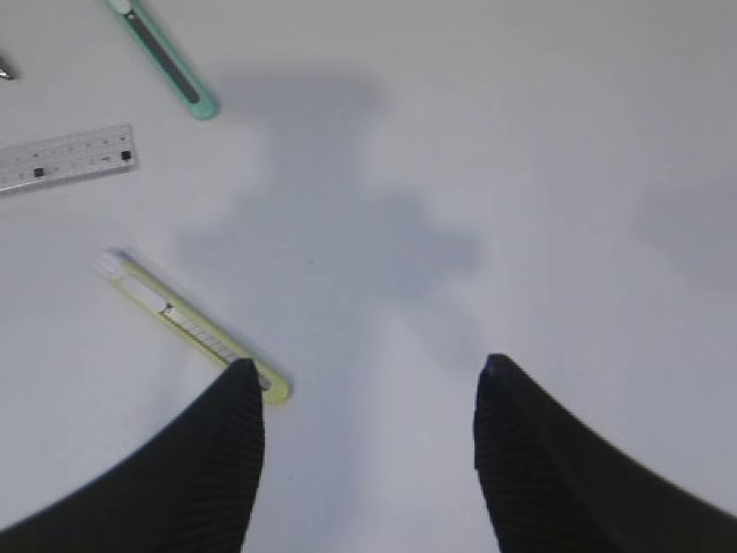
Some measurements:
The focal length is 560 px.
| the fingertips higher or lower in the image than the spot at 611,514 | higher |
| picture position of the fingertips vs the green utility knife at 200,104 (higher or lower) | lower |
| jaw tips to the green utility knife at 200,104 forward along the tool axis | 24 cm |
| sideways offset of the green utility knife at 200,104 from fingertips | 9 cm left |
